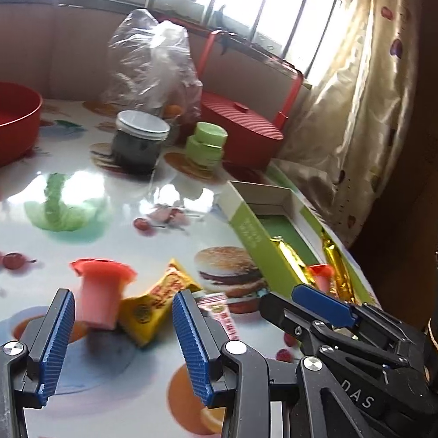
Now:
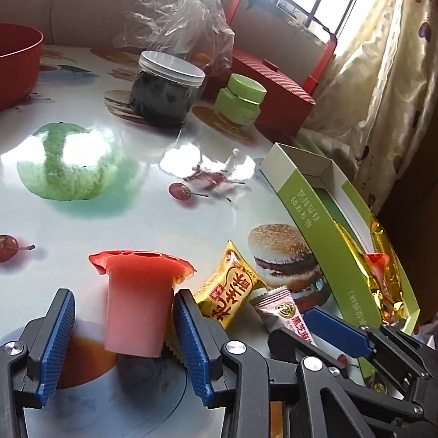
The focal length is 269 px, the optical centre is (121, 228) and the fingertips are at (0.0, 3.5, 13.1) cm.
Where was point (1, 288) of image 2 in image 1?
[14, 285]
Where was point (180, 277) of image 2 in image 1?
[124, 276]
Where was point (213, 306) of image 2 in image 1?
[152, 299]
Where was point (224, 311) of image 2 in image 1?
[161, 303]
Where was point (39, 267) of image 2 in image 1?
[39, 273]
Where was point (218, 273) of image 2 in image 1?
[159, 278]
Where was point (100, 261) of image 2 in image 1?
[78, 267]
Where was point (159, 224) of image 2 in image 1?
[124, 247]
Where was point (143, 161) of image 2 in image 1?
[117, 202]
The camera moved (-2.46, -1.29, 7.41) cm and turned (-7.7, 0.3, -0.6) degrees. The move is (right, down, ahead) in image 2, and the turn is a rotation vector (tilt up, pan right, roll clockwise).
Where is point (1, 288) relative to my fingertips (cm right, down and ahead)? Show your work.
In image 1: (14, 285)
Lens distortion: noticeable, but triangulation still works here
Without the rotation = (14, 285) rotated by (7.7, -0.3, 0.6) degrees = (14, 247)
Parallax in y = 247 - 288 = -41 px
Pixels from centre = 247 - 228 = 19 px
Depth = (focal length * move down - pixels from centre * move ahead) / parallax = (269 * (-1.29) - 19 * 7.41) / (-41) = (-347.01 - 140.79) / (-41) = -487.8 / (-41) = 11.9 cm
Right of the camera ~ -5.8 cm
Down from the camera ~ 2.9 cm
From the fingertips = (right, down, depth) - fingertips = (-5.8, 2.9, 11.9) - (0.0, 3.5, 13.1) = (-5.8, -0.6, -1.2) cm
Between the fingers? no
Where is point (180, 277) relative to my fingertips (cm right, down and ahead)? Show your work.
In image 1: (124, 276)
Lens distortion: small
Without the rotation = (124, 276) rotated by (7.7, -0.3, 0.6) degrees = (122, 239)
Parallax in x = 122 - 180 = -58 px
Pixels from centre = 122 - 121 = 1 px
Depth = (focal length * move right - pixels from centre * move ahead) / parallax = (269 * (-2.46) - 1 * 7.41) / (-58) = (-661.74 - 7.41) / (-58) = -669.15 / (-58) = 11.5 cm
Right of the camera = (x - centre x) * depth / focal length = (180 - 121) * 11.5 / 269 = 2.5 cm
Down from the camera = (y - centre y) * depth / focal length = (277 - 228) * 11.5 / 269 = 2.1 cm
From the fingertips = (right, down, depth) - fingertips = (2.5, 2.1, 11.5) - (0.0, 3.5, 13.1) = (2.5, -1.4, -1.6) cm
Between the fingers? maybe
